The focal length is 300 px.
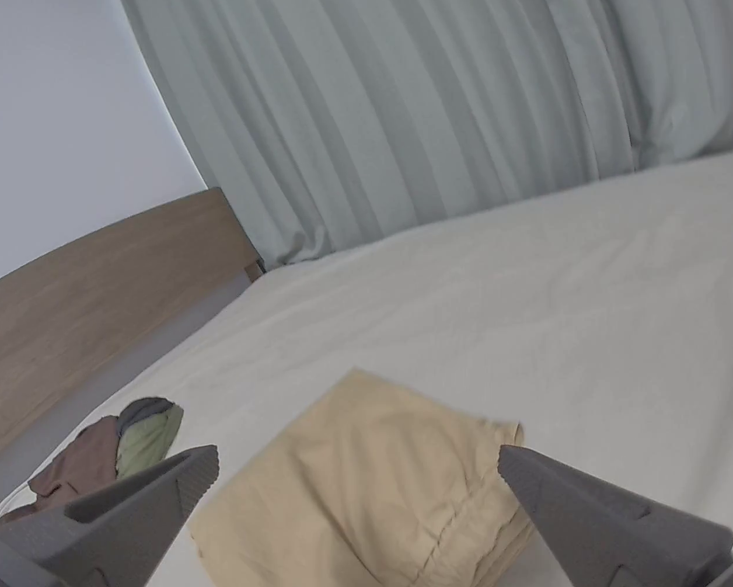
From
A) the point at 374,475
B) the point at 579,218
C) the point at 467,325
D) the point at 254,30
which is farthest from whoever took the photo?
the point at 254,30

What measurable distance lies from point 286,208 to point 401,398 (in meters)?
1.102

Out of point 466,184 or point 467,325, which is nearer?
point 467,325

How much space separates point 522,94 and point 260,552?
110.5 centimetres

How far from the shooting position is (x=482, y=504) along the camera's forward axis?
0.146 m

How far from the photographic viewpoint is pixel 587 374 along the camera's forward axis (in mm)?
242

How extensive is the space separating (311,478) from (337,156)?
42.03 inches

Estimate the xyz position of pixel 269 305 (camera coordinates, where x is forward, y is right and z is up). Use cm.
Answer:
(88.2, -28.9, -3.5)

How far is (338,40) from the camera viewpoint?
2.754 feet

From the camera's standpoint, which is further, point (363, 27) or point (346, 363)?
point (363, 27)

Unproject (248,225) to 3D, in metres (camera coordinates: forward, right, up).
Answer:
(1.266, -0.517, 0.300)

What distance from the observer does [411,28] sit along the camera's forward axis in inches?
29.21

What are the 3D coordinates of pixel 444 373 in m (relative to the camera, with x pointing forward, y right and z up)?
(0.337, 0.090, -0.092)

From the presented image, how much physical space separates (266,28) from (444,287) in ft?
3.738

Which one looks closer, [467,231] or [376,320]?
[376,320]

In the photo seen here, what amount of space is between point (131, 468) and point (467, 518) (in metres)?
0.482

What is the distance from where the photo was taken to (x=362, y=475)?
203 mm

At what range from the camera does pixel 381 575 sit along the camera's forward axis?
133 millimetres

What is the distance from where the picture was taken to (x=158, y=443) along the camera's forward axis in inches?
15.51

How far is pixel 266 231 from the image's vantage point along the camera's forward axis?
1.258 metres

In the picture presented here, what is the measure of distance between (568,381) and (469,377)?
0.339 feet

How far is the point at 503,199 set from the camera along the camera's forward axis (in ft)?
2.977

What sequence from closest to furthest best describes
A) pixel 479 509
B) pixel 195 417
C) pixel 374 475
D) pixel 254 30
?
pixel 479 509, pixel 374 475, pixel 195 417, pixel 254 30
